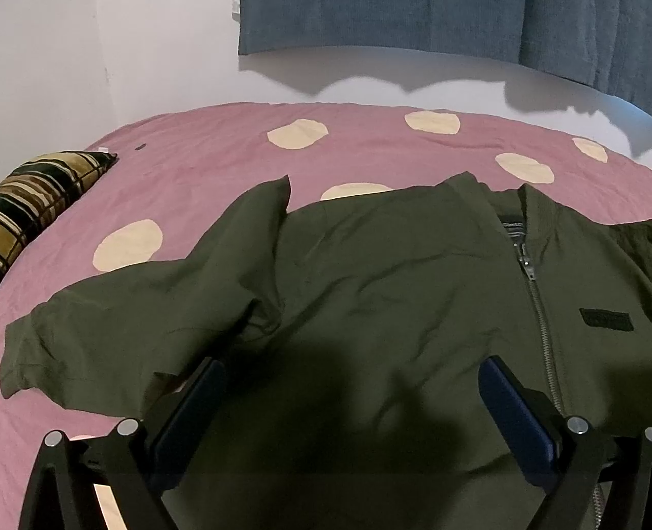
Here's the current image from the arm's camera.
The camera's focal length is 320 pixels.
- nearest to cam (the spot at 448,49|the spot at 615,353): the spot at 615,353
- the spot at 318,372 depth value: 195 mm
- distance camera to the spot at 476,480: 130 mm
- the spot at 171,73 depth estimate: 764 mm
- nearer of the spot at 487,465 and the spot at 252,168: the spot at 487,465
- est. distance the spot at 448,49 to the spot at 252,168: 522 mm
